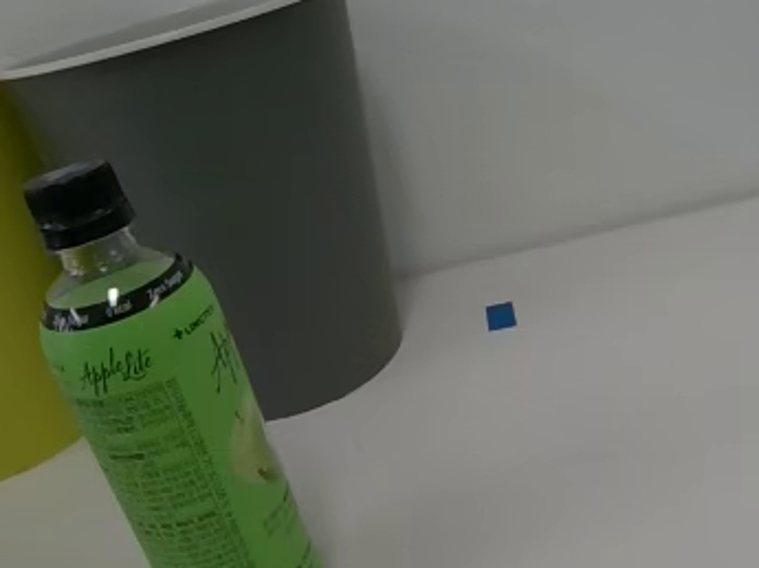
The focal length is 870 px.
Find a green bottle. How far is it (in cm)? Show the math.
Position in the image: (150, 368)
Opposite edges: (93, 449), (245, 373)
Size in pixels = √((245 − 93)² + (449 − 373)²) = 170 px
Actual size ≈ 6.0 cm
Distance = focal length × actual size / size in pixels = 870 × 6.0 / 170 = 30.7 cm
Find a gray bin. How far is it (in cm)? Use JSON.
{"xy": [258, 148], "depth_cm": 44.8}
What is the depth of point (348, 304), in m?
0.523
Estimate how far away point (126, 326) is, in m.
0.284
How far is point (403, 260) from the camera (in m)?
0.683
